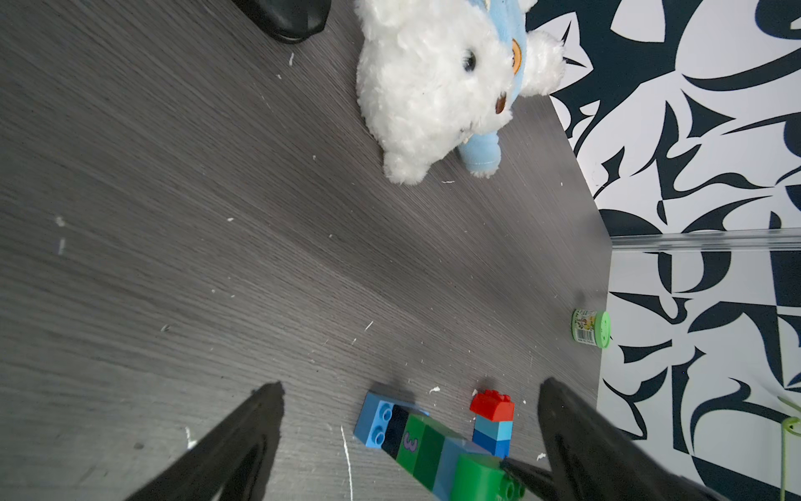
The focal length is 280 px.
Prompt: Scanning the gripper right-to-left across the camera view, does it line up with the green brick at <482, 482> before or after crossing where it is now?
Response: before

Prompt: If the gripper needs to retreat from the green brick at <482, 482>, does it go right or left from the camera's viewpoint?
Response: left

